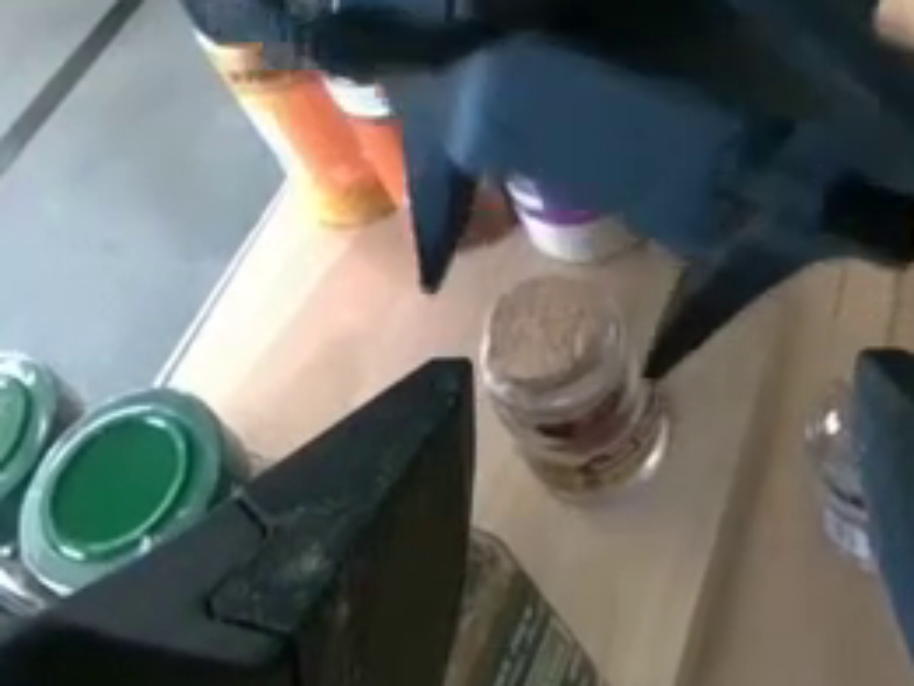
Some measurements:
Find the true width of the spice jar at (586,418).
A. 3.5 cm
B. 6.0 cm
Answer: A
